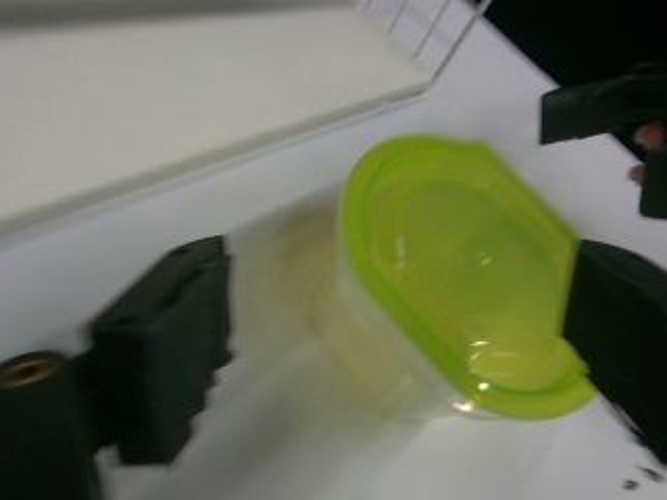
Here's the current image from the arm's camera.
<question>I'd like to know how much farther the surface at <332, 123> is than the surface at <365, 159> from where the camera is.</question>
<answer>Estimated 10.0 cm.</answer>
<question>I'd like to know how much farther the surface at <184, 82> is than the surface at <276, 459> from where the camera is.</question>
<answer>Estimated 5.8 cm.</answer>
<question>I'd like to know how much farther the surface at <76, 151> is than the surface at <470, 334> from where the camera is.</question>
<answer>Estimated 3.4 cm.</answer>
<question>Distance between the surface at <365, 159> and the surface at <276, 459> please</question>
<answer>That's roughly 10.0 cm.</answer>
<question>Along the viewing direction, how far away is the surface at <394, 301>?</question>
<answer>Approximately 11.7 cm.</answer>
